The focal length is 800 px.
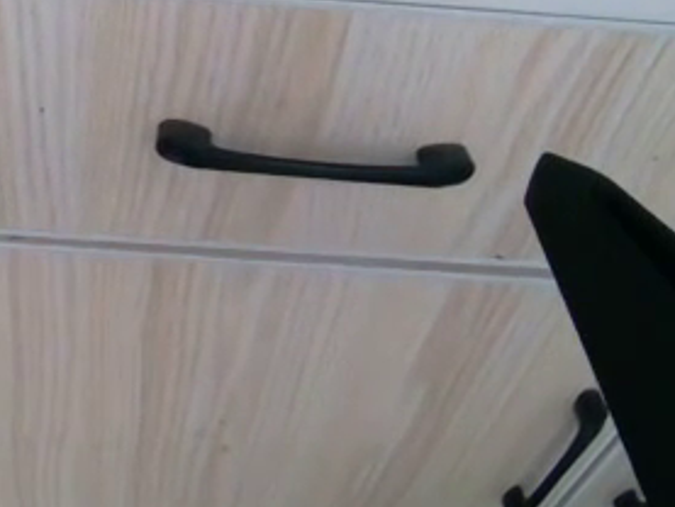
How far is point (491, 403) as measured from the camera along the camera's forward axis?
48.2cm

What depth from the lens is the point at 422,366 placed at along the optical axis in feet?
1.470

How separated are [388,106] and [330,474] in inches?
11.16

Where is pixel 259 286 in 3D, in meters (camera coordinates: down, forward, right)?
(0.015, 0.384, -0.038)

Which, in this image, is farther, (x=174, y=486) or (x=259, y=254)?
(x=174, y=486)

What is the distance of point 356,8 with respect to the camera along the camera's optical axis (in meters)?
0.284

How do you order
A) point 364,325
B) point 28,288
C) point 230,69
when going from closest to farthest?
point 230,69, point 28,288, point 364,325

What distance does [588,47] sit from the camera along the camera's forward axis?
0.314m

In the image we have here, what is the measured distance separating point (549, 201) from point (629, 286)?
0.025 meters

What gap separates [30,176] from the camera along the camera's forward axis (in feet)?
1.034

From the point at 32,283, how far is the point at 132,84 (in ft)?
0.409

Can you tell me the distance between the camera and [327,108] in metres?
0.314

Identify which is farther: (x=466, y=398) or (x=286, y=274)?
(x=466, y=398)

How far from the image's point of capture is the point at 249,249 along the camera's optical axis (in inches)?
14.36

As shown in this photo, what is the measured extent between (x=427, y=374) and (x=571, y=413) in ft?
0.320

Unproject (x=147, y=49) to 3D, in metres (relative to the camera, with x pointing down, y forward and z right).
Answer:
(-0.073, 0.281, -0.068)

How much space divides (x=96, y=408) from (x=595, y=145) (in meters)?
0.286

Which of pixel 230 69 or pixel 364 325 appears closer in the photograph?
pixel 230 69

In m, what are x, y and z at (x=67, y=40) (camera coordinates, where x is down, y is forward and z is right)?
(-0.076, 0.272, -0.096)

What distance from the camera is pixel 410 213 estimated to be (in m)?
0.362

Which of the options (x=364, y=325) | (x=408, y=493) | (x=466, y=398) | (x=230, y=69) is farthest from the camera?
(x=408, y=493)

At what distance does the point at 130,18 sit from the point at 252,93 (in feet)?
0.183

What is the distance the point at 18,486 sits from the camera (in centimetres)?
49.8
